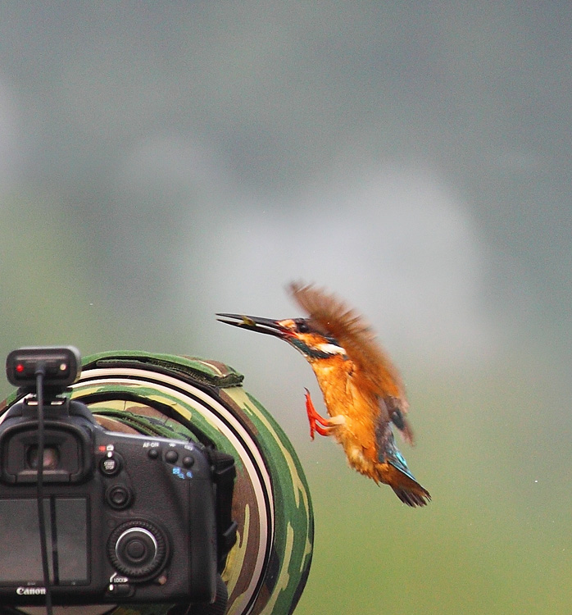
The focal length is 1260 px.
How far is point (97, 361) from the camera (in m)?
0.555
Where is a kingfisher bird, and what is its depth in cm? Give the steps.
Pixel: (349, 385)
Endpoints: (288, 287), (423, 505)
Apparent span = sqrt((423 - 288)^2 + (505 - 287)^2) = 256 px
Actual span: about 13.6 cm
Depth = focal length * actual span / apparent span = 1260 * 13.6 / 256 = 66.9 cm
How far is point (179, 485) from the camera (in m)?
0.476
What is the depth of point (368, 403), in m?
0.663
